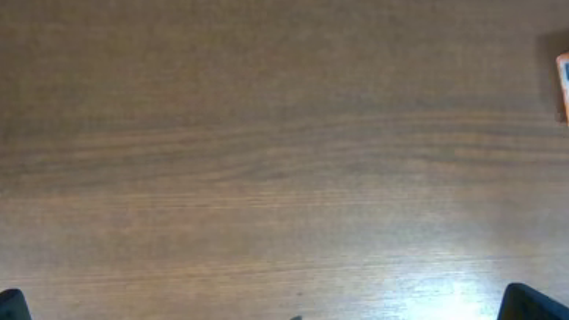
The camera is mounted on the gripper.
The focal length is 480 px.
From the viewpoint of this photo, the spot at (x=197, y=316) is 12 inches away.
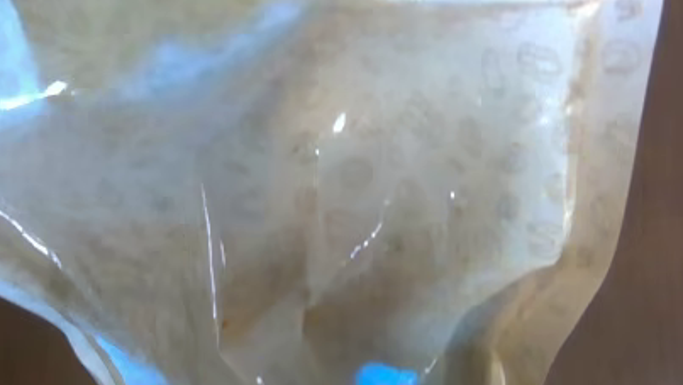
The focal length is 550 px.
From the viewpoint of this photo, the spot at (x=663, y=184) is 8 inches away.
